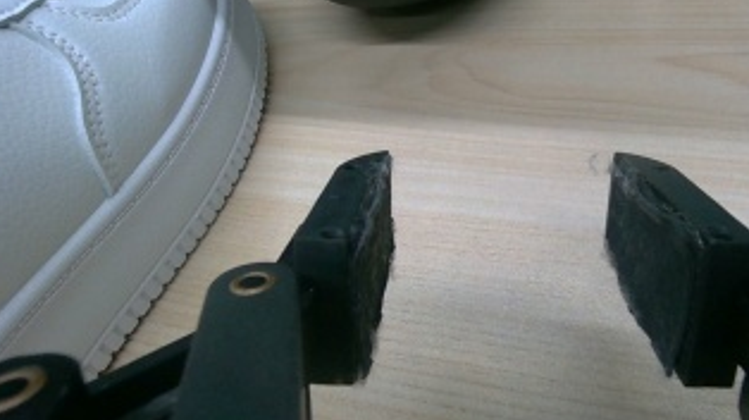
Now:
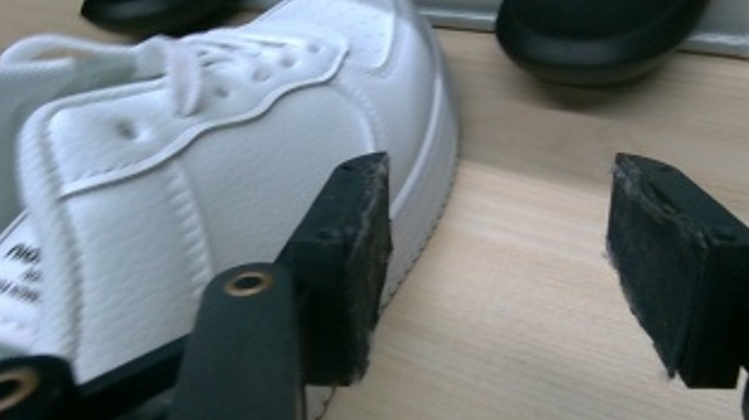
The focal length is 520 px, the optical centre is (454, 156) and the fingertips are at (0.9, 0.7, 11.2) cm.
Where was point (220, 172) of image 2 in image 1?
out of view
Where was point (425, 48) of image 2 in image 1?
out of view
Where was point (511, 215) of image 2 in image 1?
[319, 168]
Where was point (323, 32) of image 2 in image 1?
out of view
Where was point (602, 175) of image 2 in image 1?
[428, 108]
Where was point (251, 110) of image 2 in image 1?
out of view
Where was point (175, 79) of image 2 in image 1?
out of view
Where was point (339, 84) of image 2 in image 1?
[30, 28]
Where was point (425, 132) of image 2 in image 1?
[191, 82]
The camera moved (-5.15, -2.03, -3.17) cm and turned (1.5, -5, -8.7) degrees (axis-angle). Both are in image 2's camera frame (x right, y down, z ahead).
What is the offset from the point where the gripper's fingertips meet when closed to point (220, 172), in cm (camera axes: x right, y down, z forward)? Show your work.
Same point in image 1: out of view, so can't triangulate
Depth ≈ 11.9 cm
Right of the camera = (x − centre x) × depth ÷ focal length = (220 − 454) × 11.9 ÷ 520 = -5.4 cm
Down from the camera = (y − centre y) × depth ÷ focal length = (172 − 156) × 11.9 ÷ 520 = 0.4 cm
Offset = (right, down, depth) − fingertips = (-5.4, 0.4, 11.9) − (0.9, 0.7, 11.2) = (-6.3, -0.3, 0.7) cm
Between the fingers? no
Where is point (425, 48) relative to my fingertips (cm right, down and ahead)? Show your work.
Same point in image 1: out of view, so can't triangulate
Depth ≈ 21.9 cm
Right of the camera = (x − centre x) × depth ÷ focal length = (425 − 454) × 21.9 ÷ 520 = -1.2 cm
Down from the camera = (y − centre y) × depth ÷ focal length = (48 − 156) × 21.9 ÷ 520 = -4.5 cm
Offset = (right, down, depth) − fingertips = (-1.2, -4.5, 21.9) − (0.9, 0.7, 11.2) = (-2.1, -5.2, 10.7) cm
Between the fingers? no
